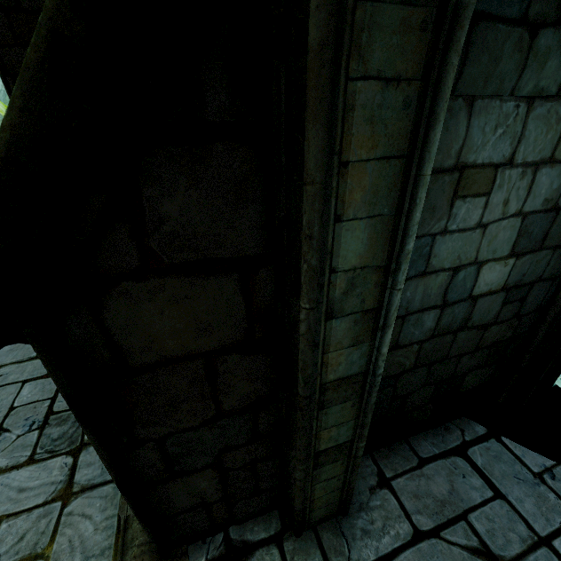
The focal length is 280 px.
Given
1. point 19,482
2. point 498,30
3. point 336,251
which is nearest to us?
point 336,251

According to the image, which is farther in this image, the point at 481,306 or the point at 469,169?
the point at 481,306

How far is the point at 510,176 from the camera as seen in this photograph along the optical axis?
1.75 meters

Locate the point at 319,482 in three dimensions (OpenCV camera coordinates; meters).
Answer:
(0.28, 1.48, 2.09)

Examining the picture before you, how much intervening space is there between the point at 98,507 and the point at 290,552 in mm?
1788

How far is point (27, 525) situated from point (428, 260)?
13.1 feet

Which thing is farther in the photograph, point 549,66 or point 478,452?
point 478,452

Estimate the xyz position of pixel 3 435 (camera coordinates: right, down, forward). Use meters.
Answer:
(-3.15, 1.76, 3.23)

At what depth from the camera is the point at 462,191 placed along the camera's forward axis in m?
1.69

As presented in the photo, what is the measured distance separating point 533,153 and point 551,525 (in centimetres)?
310

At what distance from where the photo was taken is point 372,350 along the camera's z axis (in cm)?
152

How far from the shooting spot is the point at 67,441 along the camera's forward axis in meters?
3.16

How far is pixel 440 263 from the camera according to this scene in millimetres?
1926

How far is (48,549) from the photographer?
238 centimetres

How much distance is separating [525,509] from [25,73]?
4291mm

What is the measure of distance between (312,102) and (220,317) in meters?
0.97

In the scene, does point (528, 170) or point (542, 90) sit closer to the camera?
point (542, 90)

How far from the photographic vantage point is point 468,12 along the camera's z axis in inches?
32.6

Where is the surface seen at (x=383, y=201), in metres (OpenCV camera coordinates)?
(0.40, -0.31, 1.09)

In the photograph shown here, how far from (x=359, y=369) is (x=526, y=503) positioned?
261cm

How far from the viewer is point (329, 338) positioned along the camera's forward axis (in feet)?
4.48

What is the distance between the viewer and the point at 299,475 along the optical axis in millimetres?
1896

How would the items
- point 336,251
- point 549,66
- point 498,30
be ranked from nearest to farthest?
1. point 336,251
2. point 498,30
3. point 549,66
